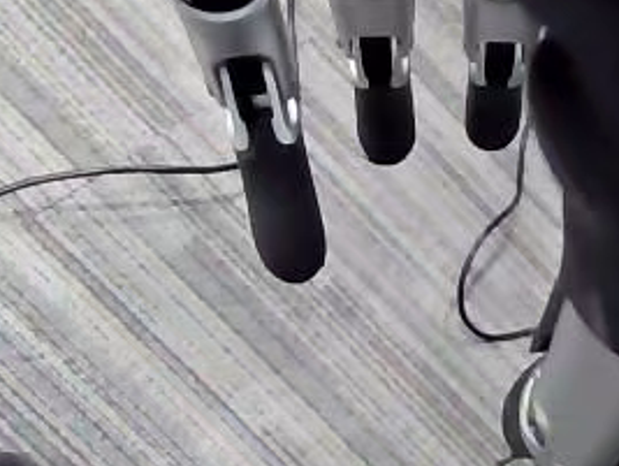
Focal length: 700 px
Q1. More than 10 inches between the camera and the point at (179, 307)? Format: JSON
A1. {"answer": true}

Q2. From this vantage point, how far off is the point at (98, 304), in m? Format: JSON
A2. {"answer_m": 0.586}

